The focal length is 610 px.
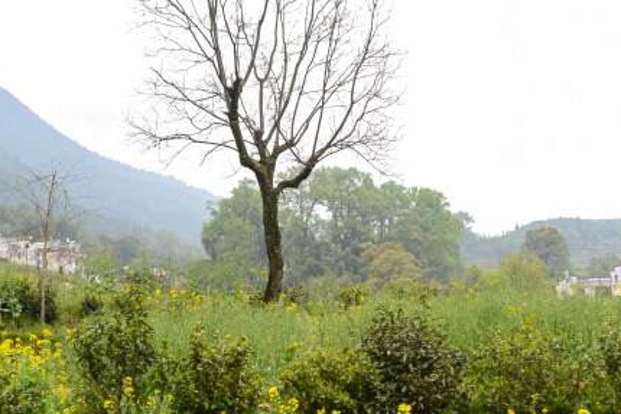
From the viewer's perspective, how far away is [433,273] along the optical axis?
167 ft

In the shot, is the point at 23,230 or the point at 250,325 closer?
the point at 250,325

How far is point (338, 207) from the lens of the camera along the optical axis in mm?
52802

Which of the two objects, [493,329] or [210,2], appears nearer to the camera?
[493,329]

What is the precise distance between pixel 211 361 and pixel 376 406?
1.74 m

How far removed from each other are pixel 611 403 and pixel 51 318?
33.7 feet

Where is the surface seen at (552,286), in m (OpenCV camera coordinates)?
(3.83, 1.27, 9.30)

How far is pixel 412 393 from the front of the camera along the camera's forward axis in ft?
19.2

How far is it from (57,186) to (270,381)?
787 centimetres

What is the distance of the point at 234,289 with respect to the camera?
14.1 m

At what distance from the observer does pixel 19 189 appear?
1250cm

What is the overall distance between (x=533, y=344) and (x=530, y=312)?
6.24ft

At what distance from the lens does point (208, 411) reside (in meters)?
6.46

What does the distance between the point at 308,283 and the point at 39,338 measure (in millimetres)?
35370

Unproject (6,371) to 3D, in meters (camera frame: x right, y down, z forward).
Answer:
(-3.29, 1.82, 7.49)

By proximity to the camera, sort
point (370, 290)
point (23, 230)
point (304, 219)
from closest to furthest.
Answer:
point (370, 290), point (23, 230), point (304, 219)

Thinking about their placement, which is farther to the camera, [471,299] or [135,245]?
[135,245]

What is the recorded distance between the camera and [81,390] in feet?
23.4

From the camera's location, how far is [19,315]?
40.2ft

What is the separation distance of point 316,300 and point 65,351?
5.09 meters

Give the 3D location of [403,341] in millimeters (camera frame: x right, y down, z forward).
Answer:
(961, 1368, 6216)

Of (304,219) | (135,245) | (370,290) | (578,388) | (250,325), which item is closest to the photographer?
(578,388)

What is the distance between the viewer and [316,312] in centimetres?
1113
